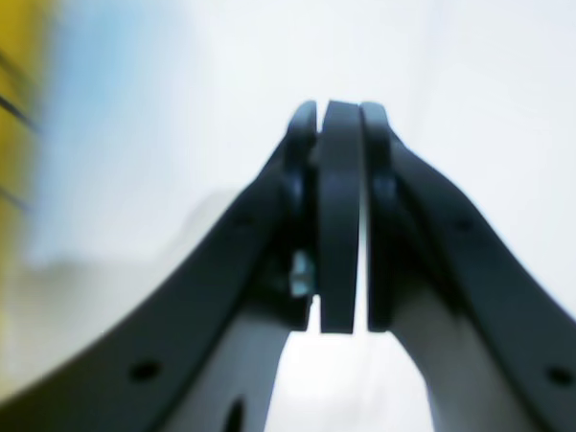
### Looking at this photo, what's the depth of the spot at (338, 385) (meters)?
0.220 meters

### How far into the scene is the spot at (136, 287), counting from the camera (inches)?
7.8 inches

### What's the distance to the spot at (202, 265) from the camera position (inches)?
3.0 inches

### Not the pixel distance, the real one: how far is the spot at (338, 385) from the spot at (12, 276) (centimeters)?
12.7 centimeters

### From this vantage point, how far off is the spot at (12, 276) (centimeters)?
18.9 centimeters

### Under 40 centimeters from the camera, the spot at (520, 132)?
yes

